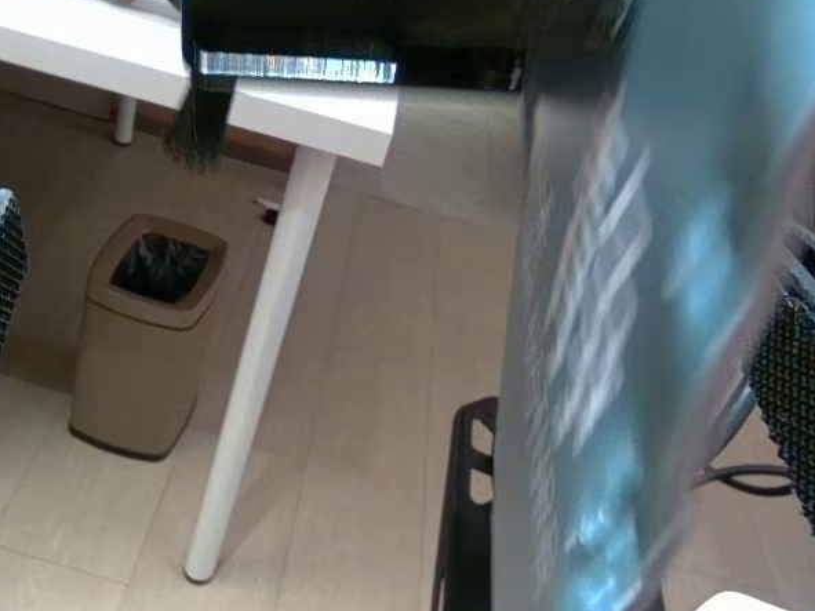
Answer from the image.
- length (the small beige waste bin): 0.4m
